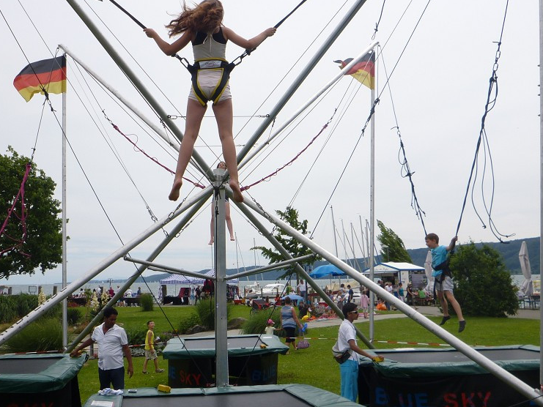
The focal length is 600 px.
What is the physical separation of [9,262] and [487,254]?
1966cm

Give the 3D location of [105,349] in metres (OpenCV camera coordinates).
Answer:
(-1.95, 1.72, 7.08)

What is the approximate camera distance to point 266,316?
14.1 metres

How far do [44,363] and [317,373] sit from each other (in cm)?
447

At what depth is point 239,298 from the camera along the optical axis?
32.4 m

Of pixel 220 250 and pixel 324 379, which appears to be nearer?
pixel 220 250

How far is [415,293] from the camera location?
1053 inches

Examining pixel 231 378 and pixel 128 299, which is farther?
pixel 128 299

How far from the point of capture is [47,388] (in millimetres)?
5900

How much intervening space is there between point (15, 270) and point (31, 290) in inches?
527

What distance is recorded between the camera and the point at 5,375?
230 inches

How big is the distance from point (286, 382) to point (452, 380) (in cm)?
362

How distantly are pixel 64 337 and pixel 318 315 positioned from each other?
547 inches

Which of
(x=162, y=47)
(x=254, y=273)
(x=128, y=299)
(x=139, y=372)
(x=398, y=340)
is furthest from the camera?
(x=128, y=299)

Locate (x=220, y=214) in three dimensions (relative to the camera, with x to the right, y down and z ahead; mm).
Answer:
(-514, 114, 6098)

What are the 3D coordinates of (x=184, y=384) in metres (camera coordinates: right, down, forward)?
(-1.25, 2.59, 8.65)

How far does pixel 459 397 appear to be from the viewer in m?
6.35

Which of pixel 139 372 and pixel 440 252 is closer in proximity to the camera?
pixel 440 252

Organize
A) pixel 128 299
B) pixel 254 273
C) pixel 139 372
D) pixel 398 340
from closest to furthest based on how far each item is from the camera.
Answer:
1. pixel 254 273
2. pixel 139 372
3. pixel 398 340
4. pixel 128 299

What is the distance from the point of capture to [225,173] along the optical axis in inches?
241

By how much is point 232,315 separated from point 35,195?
11326 millimetres

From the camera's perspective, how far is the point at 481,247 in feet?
65.8

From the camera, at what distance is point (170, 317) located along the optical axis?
21269 mm
